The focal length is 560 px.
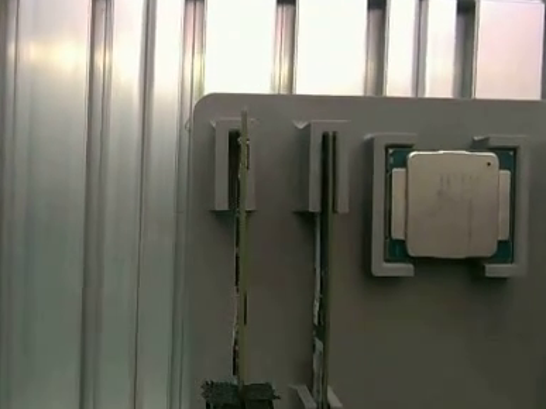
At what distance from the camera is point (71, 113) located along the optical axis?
23.4 centimetres

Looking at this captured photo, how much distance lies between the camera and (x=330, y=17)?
24.9cm

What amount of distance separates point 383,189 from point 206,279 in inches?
3.24

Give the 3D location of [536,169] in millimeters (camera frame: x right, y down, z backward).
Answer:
(113, -15, -253)

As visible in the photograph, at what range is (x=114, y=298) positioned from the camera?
236mm

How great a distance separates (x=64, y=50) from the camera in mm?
234

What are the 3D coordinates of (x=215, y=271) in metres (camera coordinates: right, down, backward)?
(-0.025, 0.029, -0.236)

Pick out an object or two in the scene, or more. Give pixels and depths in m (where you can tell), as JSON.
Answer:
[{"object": "ram", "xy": [244, 233]}, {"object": "square silver processor", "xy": [452, 206], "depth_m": 0.232}, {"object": "holder", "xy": [416, 349], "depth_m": 0.244}]

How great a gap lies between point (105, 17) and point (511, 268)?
20.3cm

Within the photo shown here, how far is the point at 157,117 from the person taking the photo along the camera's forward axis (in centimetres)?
23.9

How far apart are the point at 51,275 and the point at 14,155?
0.054 meters

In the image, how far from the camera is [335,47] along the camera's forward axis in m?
0.249

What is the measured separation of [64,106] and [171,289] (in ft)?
0.302

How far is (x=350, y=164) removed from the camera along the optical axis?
9.44 inches

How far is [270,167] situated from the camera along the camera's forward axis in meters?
0.237
